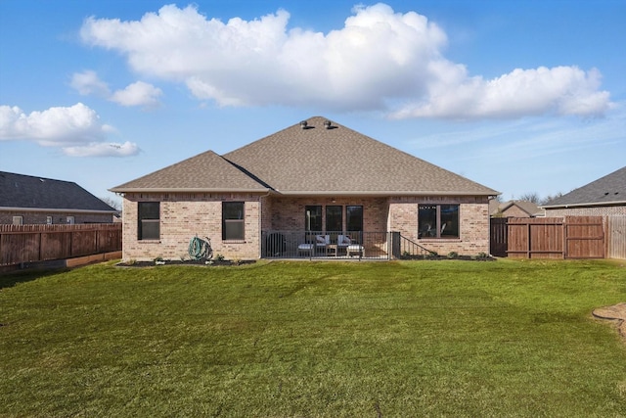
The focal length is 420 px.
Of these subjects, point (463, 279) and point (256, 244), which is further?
point (256, 244)

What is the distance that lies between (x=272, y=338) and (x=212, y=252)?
992 cm

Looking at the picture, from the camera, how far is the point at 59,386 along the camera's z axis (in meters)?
5.07

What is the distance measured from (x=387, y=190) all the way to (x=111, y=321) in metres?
11.8

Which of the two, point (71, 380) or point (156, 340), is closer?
point (71, 380)

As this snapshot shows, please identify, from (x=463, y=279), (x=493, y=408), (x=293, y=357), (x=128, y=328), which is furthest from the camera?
(x=463, y=279)

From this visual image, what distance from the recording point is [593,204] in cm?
2180

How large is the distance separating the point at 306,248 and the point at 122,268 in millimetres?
6668

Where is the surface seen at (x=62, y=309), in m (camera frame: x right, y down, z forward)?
(-5.36, 2.15, 9.06)

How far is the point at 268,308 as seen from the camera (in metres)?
8.96

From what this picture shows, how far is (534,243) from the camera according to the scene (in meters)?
17.7

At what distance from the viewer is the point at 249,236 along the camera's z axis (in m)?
16.3

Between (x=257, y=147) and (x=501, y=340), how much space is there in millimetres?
16416

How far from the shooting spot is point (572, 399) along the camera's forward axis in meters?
4.70

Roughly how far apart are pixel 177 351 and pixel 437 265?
34.9 ft

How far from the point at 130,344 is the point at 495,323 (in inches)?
247

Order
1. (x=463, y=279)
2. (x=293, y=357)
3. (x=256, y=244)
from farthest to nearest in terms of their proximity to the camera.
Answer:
1. (x=256, y=244)
2. (x=463, y=279)
3. (x=293, y=357)

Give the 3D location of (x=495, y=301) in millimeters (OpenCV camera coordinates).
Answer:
(4069, 2073, 9469)

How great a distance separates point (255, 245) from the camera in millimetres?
16281

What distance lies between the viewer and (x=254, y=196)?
53.3ft

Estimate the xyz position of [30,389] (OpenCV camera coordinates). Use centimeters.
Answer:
(-332, 212, 499)

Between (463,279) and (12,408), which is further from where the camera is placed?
(463,279)

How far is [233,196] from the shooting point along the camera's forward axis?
1636 centimetres
